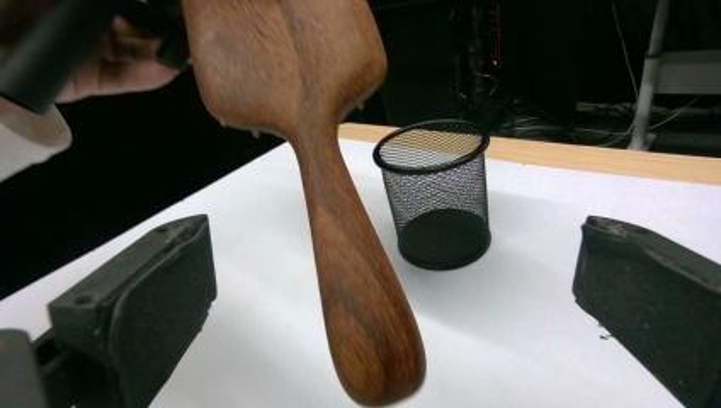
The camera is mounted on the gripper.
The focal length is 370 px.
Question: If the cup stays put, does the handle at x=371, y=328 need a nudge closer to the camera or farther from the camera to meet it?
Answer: farther

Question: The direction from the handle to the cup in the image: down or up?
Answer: up

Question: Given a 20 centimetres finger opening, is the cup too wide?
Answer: no

